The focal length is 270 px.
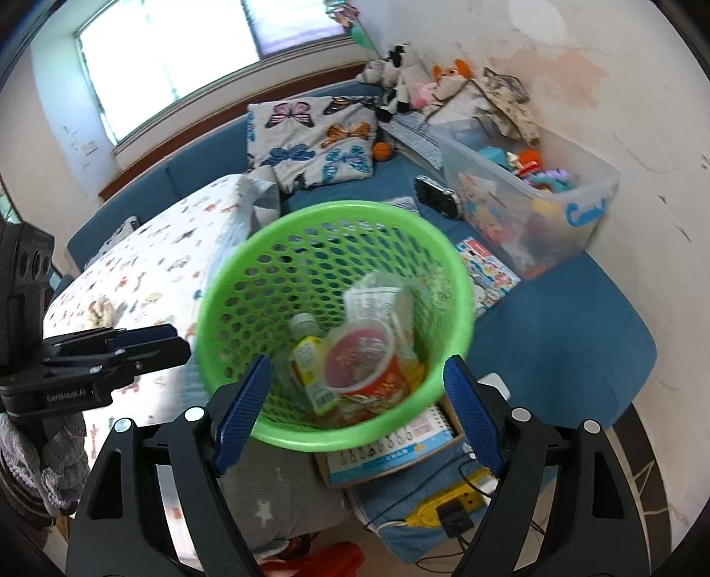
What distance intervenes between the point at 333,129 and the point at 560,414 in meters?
1.22

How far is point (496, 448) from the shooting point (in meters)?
0.06

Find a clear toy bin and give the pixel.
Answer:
(531, 191)

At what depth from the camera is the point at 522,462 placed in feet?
0.17

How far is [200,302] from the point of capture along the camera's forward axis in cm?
27.8

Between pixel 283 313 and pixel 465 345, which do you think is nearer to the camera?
pixel 465 345

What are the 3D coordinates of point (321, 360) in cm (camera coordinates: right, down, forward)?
(-4.0, 8.3, 29.9)

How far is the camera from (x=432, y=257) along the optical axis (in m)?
0.27

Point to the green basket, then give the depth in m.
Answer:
(265, 249), 0.322 m

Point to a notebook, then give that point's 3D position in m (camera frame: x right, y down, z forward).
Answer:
(399, 449), at (0.061, 0.234, 0.340)

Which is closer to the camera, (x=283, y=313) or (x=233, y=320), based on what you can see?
(x=233, y=320)

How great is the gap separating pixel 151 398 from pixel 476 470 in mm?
458

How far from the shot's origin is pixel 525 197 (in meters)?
0.41

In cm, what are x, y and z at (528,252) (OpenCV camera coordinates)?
(36.1, -7.0, 49.2)

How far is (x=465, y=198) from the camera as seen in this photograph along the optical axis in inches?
25.40

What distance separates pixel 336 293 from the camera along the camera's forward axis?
1.373 feet

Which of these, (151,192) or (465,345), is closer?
(465,345)

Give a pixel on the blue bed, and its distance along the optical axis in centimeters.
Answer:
[576, 320], 43.8 centimeters

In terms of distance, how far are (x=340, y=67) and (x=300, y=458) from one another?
181.5 cm

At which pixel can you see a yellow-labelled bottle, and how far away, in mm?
[313,359], 318 mm

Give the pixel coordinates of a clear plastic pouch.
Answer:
(378, 302)

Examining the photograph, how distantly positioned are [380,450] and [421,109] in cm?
109.1

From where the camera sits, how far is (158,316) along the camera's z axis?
0.939 feet
